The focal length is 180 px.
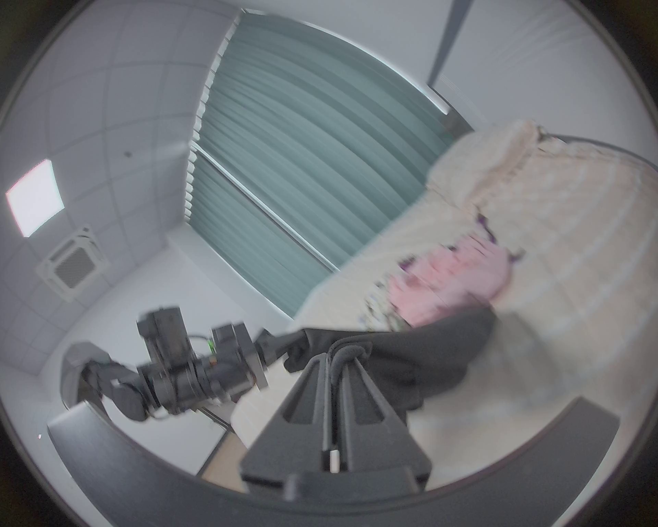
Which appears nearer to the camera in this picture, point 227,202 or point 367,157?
point 367,157

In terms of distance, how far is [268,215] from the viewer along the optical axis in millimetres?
2019

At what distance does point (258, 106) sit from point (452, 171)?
1818 millimetres

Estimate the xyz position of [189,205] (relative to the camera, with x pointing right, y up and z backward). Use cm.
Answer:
(-242.6, 102.6, -251.6)

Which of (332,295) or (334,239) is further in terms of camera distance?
(334,239)

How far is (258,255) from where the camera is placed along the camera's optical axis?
249.9cm

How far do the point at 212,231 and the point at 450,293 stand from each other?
3.245 meters

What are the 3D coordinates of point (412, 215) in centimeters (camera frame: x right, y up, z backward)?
(48.6, 27.8, -95.3)

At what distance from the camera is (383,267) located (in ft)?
2.711

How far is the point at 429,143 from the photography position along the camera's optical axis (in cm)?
109.5

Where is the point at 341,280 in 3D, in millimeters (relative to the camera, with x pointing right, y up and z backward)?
(96, -125, -1322)

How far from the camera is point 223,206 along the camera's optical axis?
2.226 m

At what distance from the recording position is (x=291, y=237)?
2104mm

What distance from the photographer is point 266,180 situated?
5.827ft

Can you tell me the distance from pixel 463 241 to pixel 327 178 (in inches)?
55.75

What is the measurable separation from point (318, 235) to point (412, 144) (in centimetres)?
126.2

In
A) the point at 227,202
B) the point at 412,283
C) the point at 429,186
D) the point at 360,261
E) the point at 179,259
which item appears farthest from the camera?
the point at 179,259

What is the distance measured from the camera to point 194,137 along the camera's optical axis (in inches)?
67.66

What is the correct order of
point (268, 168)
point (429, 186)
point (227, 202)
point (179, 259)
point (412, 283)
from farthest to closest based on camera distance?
point (179, 259), point (227, 202), point (268, 168), point (429, 186), point (412, 283)

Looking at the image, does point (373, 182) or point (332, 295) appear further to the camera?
point (373, 182)

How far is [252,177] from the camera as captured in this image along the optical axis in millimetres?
1812

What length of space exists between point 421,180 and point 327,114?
3.168 ft

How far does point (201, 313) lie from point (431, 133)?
363.6 centimetres
